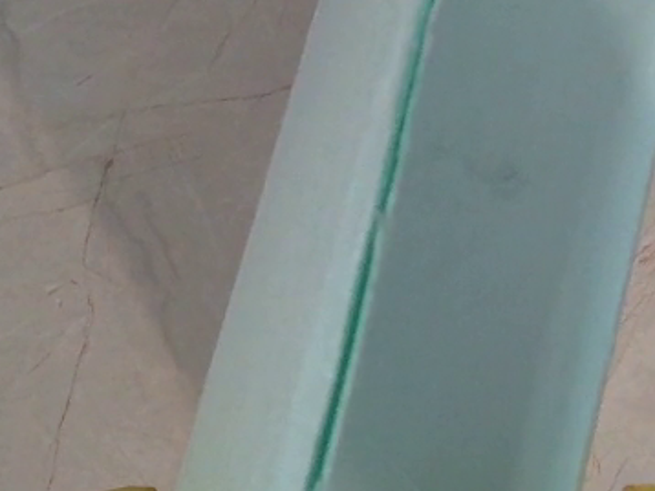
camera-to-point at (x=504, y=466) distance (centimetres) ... 6.4
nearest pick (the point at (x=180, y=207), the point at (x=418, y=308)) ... point at (x=418, y=308)
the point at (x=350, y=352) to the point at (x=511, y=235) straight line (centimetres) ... 1.9
